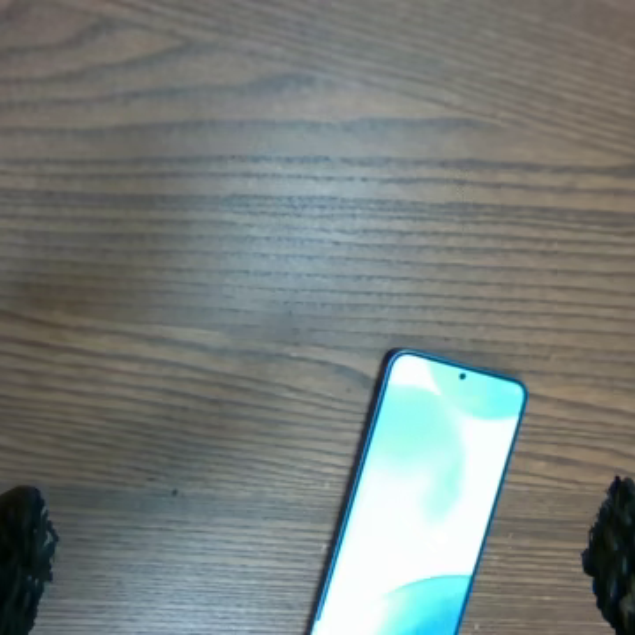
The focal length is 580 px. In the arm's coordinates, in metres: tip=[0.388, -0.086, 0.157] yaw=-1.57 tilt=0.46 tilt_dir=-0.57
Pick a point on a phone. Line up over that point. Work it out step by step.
Phone: at (447, 408)
Where the gripper would land: (233, 369)
Gap right in the image ≈ 0.100 m
Gap up in the image ≈ -0.020 m
Image right, in the arm's axes = (cos(yaw), sin(yaw)) = (cos(-1.57), sin(-1.57)) = (0.001, -1.000)
Image up, in the arm's axes = (-sin(yaw), cos(yaw)) = (1.000, 0.001)
Move = gap right · image right + gap up · image up = 0.100 · (0.001, -1.000) + (-0.020) · (1.000, 0.001) = (-0.020, -0.100) m
Target = tip + move = (0.388, -0.086) + (-0.020, -0.100) = (0.368, -0.186) m
Length of the move = √((-0.020)² + (-0.100)²) = 0.102 m
Lined up before moving (within 0.02 m)? 0.102 ≥ 0.02, so no
